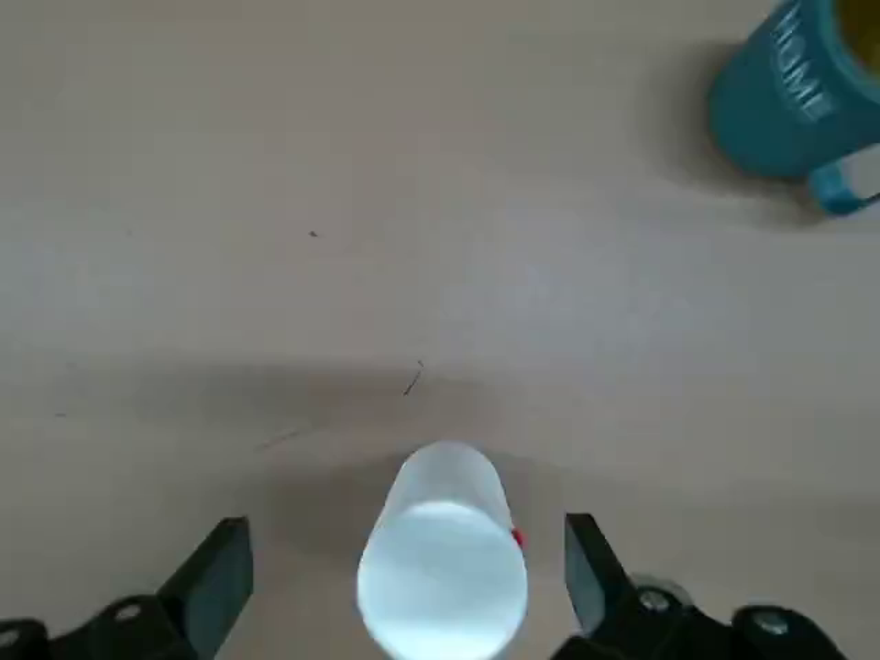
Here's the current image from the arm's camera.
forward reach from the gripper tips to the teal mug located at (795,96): 8.2 centimeters
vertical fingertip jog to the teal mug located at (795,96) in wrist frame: 14.4 centimeters up
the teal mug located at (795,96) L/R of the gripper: right
